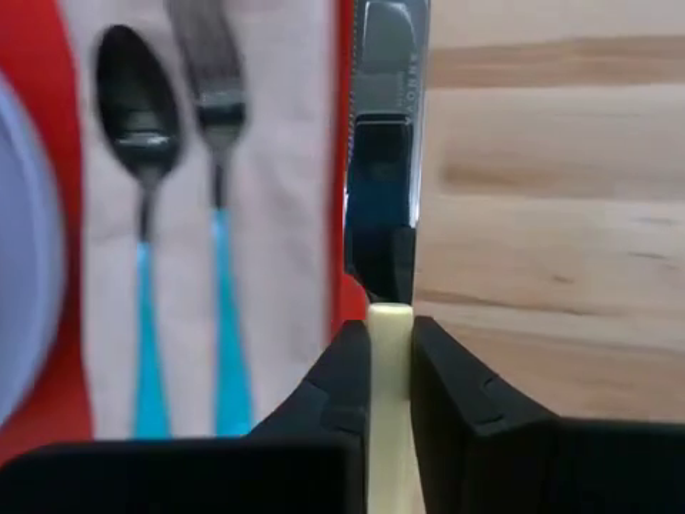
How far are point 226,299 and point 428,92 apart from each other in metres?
0.13

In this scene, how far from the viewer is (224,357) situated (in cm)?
21.8

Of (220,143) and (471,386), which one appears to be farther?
(220,143)

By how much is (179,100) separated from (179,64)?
15 mm

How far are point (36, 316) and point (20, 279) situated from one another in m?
0.03

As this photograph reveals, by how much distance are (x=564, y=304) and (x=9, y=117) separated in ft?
0.83

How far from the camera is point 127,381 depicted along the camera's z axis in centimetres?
22.6

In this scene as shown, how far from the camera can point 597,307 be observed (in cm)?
18.9

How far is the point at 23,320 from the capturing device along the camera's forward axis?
0.23 meters

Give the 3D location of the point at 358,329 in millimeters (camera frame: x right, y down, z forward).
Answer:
(3, 15, 98)

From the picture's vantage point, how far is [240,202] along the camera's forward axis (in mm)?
209

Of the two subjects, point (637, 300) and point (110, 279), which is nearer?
point (637, 300)

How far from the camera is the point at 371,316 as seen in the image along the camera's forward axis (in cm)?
9.8

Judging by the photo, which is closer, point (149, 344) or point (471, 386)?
point (471, 386)

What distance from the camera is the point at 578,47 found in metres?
0.18

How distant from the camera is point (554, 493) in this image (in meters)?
0.04

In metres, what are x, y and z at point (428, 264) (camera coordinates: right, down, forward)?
(0.038, 0.003, 0.202)

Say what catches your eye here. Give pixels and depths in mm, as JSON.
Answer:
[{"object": "knife", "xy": [383, 86], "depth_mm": 104}]
